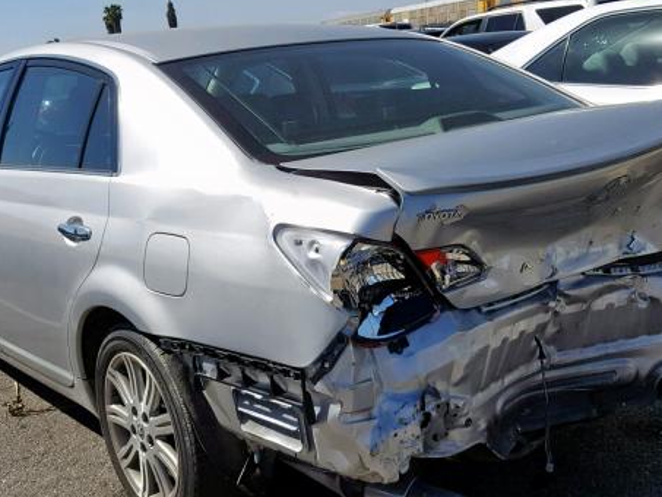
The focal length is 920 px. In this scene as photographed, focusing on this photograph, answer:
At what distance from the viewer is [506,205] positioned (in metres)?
2.43

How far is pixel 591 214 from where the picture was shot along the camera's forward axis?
263 centimetres

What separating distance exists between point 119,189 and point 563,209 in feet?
4.82

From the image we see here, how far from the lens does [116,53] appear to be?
134 inches

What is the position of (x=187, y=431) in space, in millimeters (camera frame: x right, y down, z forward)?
(-439, 562, 2805)

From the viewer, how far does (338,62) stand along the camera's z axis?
3.57 m

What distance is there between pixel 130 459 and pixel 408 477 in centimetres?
122

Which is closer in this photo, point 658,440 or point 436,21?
point 658,440

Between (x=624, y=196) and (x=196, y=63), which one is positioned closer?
(x=624, y=196)

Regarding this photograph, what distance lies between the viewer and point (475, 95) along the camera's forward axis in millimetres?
3500

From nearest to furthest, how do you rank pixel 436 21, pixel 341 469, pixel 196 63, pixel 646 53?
pixel 341 469, pixel 196 63, pixel 646 53, pixel 436 21

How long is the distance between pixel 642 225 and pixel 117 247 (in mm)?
1668

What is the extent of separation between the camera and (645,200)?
2773mm

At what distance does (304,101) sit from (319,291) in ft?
3.67

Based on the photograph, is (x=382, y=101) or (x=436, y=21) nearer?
(x=382, y=101)

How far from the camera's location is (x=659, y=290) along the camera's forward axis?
2872mm

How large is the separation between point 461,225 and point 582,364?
692 mm

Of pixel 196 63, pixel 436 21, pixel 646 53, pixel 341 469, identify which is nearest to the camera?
pixel 341 469

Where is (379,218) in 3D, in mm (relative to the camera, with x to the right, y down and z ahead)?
(119, -74, 2280)

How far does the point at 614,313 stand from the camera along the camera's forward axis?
9.10 feet

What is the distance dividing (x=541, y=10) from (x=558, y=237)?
42.0 ft

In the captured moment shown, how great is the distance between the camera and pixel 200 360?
2.70 metres

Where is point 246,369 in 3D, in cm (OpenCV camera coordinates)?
(-23, 33, 254)
